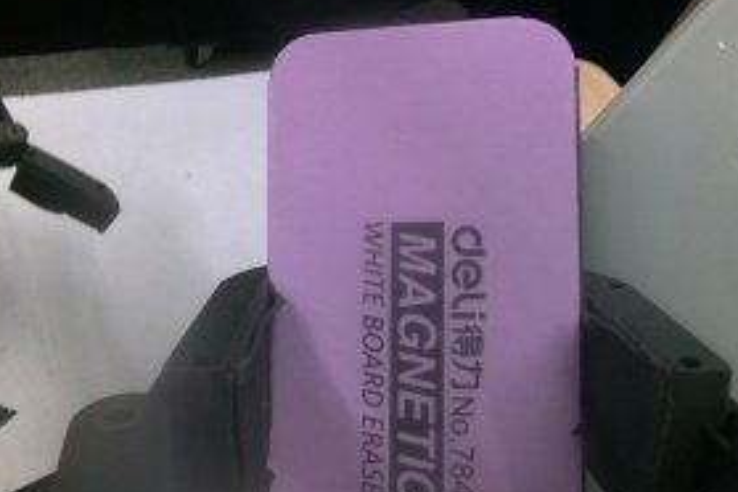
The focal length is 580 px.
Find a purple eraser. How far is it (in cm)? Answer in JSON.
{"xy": [427, 453], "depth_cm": 8.0}
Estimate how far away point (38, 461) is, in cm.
23.0
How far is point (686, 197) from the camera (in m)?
0.092
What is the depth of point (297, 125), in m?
0.086
